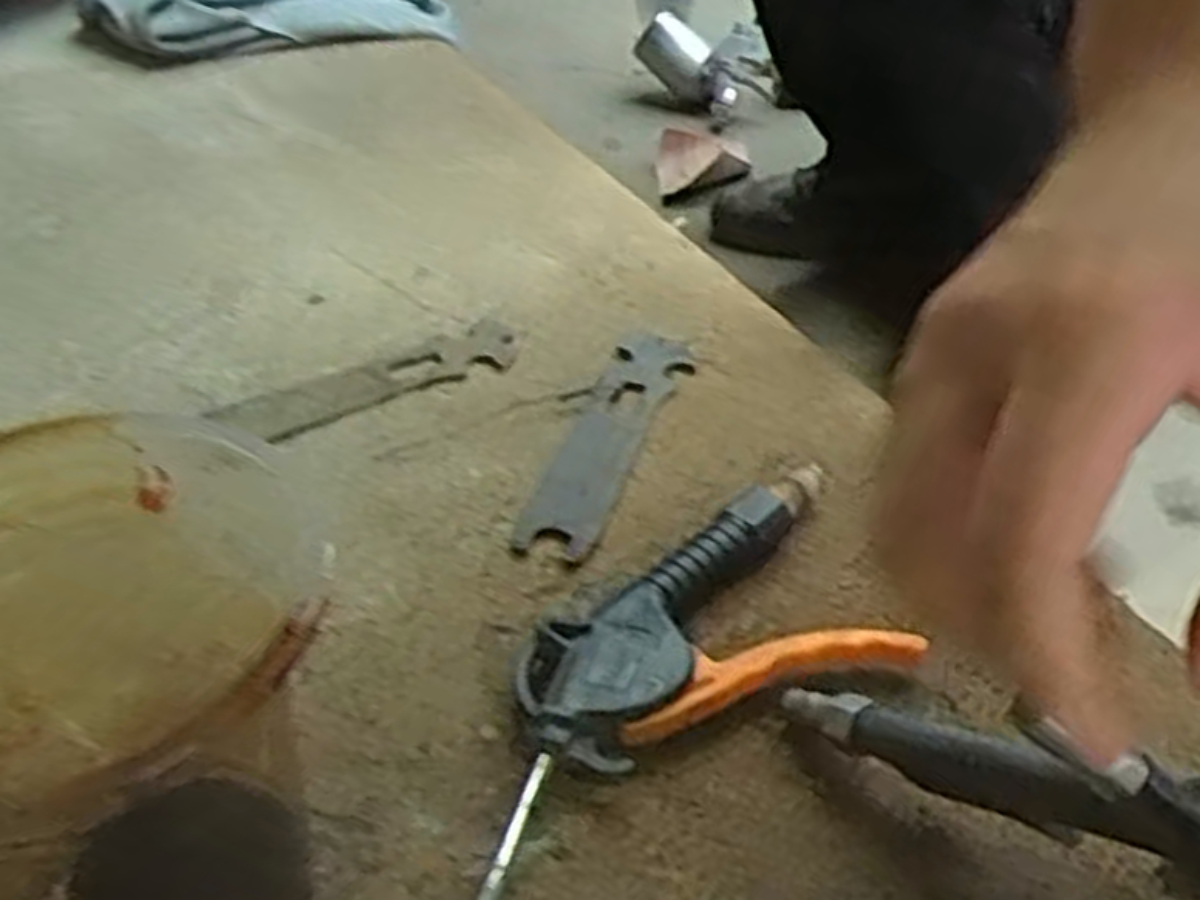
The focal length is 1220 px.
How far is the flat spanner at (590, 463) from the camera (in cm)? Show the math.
Edge pixels: (643, 335), (521, 554)
Real size ≈ 10.2 cm
Size in pixels = √((643 - 521)² + (554 - 335)²) = 251 px
Depth = focal length × real size / size in pixels = 1220 × 10.2 / 251 = 49.6 cm
